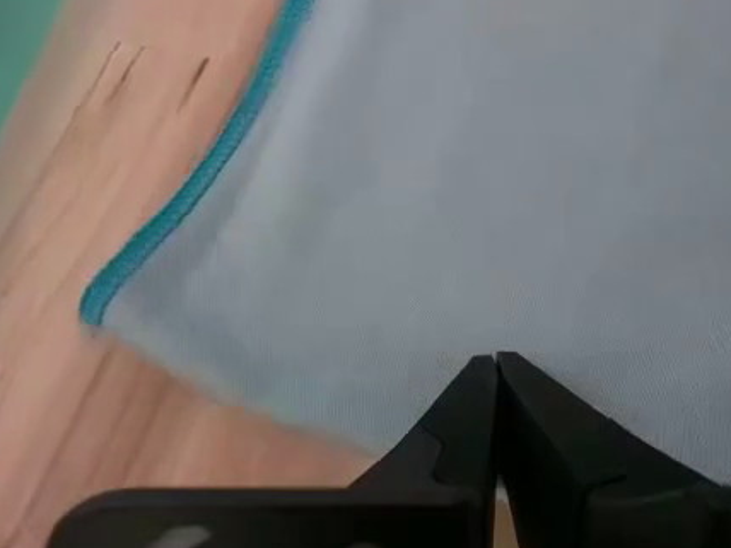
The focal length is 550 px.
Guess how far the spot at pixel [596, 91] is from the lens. 12.0 cm.
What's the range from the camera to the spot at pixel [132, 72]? 17.9 cm.
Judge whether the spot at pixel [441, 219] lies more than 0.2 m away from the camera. No.
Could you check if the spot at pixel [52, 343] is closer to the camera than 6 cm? No.
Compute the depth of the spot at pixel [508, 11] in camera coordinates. 13.5 cm.
